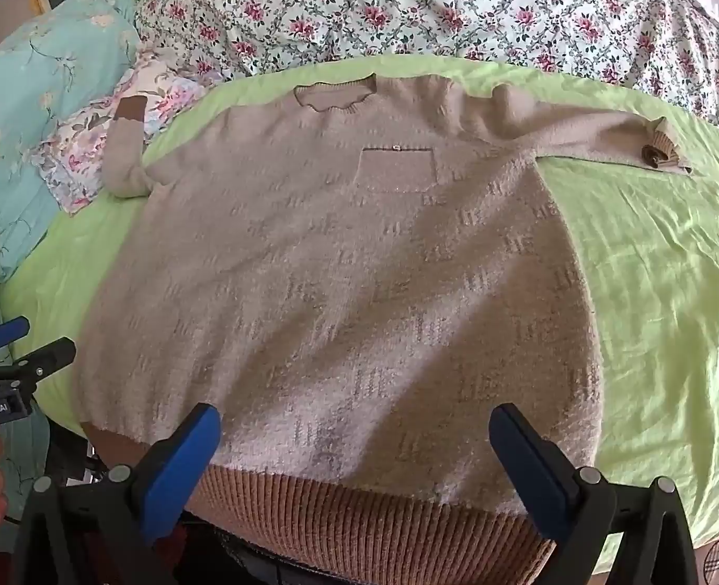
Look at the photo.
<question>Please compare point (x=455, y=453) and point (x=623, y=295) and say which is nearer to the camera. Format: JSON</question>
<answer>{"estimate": "point (x=455, y=453)"}</answer>
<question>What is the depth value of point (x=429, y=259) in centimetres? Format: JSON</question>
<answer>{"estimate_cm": 22.5}</answer>
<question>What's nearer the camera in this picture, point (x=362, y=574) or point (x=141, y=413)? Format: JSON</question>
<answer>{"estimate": "point (x=362, y=574)"}</answer>
